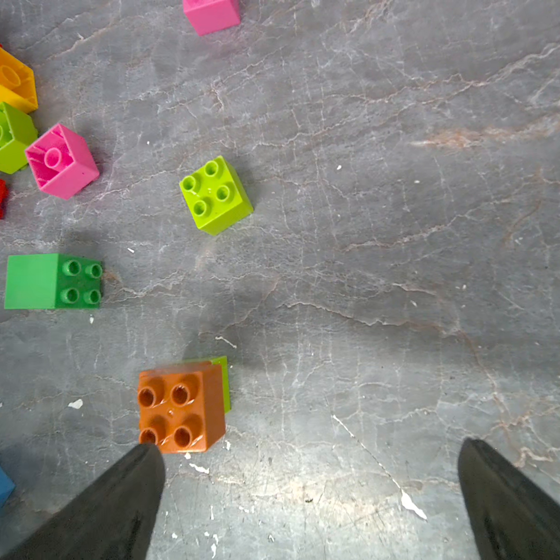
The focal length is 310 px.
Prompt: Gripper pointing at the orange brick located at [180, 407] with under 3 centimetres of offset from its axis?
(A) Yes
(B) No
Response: B

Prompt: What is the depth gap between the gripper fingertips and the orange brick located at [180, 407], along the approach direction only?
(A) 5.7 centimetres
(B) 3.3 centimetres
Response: B

